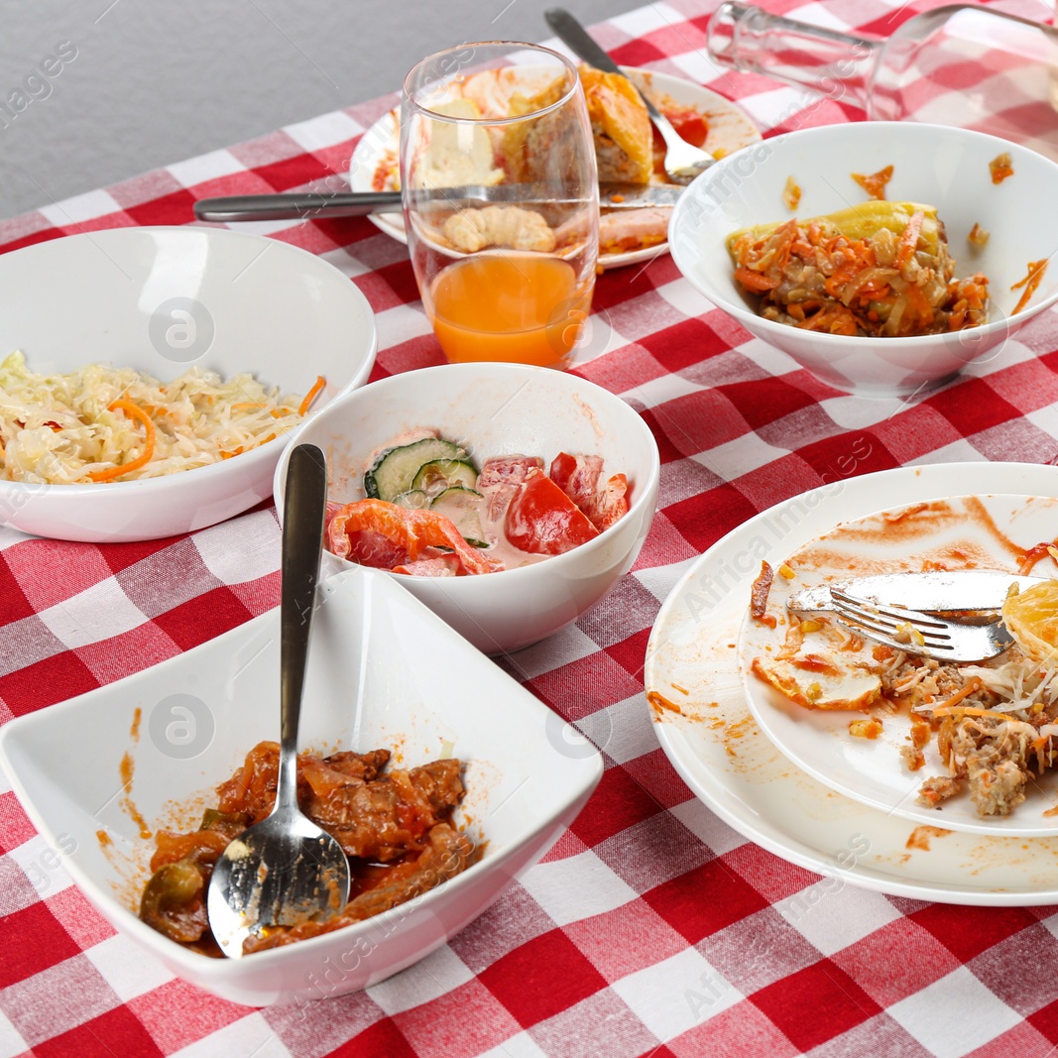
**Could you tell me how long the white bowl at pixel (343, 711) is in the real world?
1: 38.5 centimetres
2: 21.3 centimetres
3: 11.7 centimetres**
2

